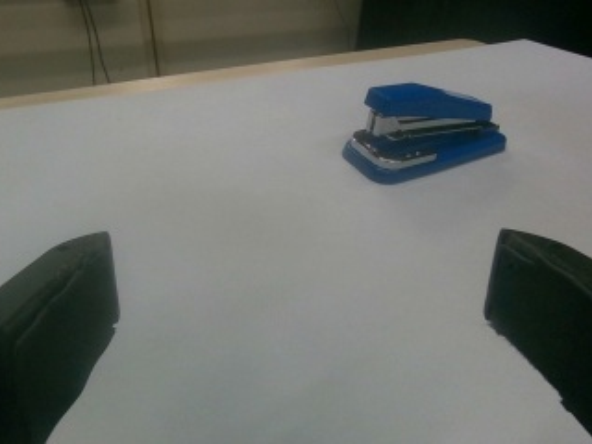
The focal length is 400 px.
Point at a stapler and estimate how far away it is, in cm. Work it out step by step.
Pixel: (431, 132)
Edges: (344, 146), (488, 105)
Size in pixels = √((488 - 344)² + (146 - 105)²) = 150 px
Physical size ≈ 11.7 cm
Distance from the camera = focal length × physical size / size in pixels = 400 × 11.7 / 150 = 31.2 cm
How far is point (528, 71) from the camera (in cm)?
48.7
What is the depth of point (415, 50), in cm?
61.8
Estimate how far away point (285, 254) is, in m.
0.229
